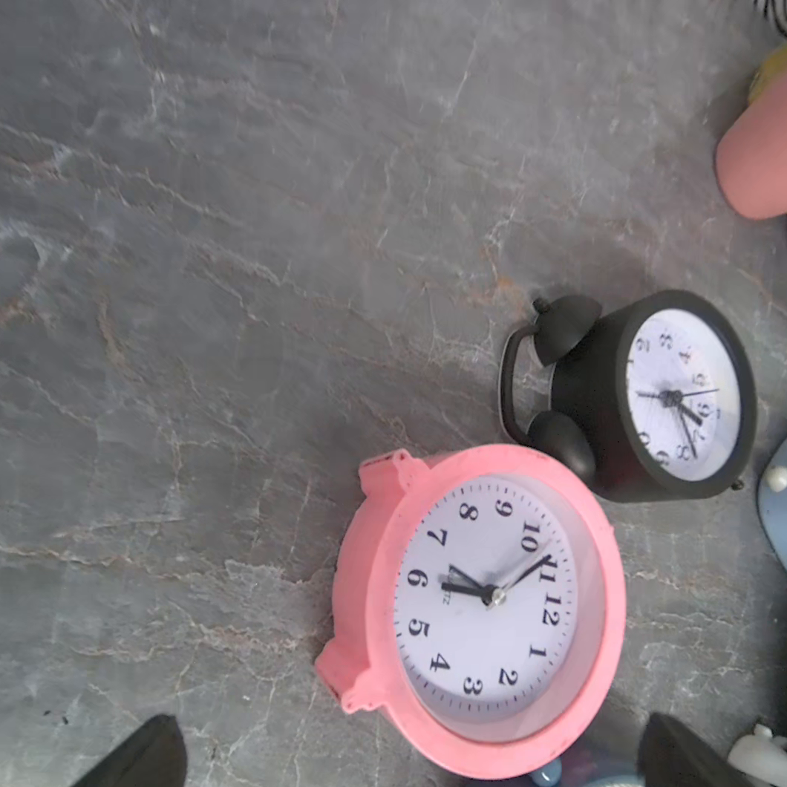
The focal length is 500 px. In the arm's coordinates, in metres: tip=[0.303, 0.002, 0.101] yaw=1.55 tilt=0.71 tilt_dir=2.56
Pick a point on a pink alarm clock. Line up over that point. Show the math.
Pink alarm clock: at (481, 589)
Spot straight below the gripper: (306, 626)
Error right in the picture ≈ 0.060 m
Error up in the picture ≈ 0.012 m
Picture right, in the arm's axes = (cos(yaw), sin(yaw)) = (cos(1.55), sin(1.55)) = (0.021, 1.000)
Picture up, in the arm's axes = (-sin(yaw), cos(yaw)) = (-1.000, 0.021)
Move = error right × picture right + error up × picture up = 0.060 × (0.021, 1.000) + 0.012 × (-1.000, 0.021) = (-0.011, 0.060) m
Target = tip + move = (0.303, 0.002) + (-0.011, 0.060) = (0.292, 0.062) m
Distance to move = √((-0.011)² + 0.060²) = 0.061 m
Lined up to begin with (within 0.02 m)? 0.061 ≥ 0.02, so no
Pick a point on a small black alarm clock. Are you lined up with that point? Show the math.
Small black alarm clock: at (650, 419)
Spot straight below the gripper: (306, 626)
Error right in the picture ≈ 0.143 m
Error up in the picture ≈ 0.077 m
Picture right, in the arm's axes = (cos(yaw), sin(yaw)) = (cos(1.55), sin(1.55)) = (0.021, 1.000)
Picture up, in the arm's axes = (-sin(yaw), cos(yaw)) = (-1.000, 0.021)
Move = error right × picture right + error up × picture up = 0.143 × (0.021, 1.000) + 0.077 × (-1.000, 0.021) = (-0.074, 0.145) m
Target = tip + move = (0.303, 0.002) + (-0.074, 0.145) = (0.229, 0.147) m
Distance to move = √((-0.074)² + 0.145²) = 0.163 m
Lined up (within 0.02 m)? 0.163 ≥ 0.02, so no
